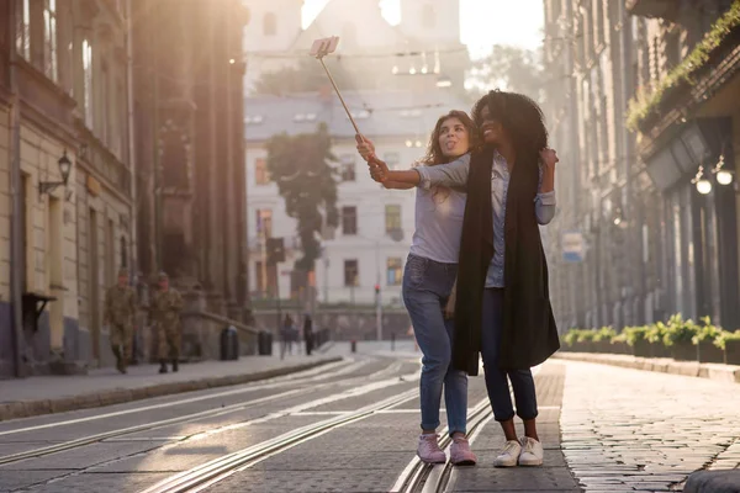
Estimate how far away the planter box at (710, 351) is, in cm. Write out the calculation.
Edges: (697, 352), (723, 352)
True size: about 37.6 cm
Size in the image = 723 - 697 = 26 px
Focal length: about 1630 px
Distance from the camera = focal length * true size / size in the image = 1630 * 37.6 / 26 = 2357.2 cm
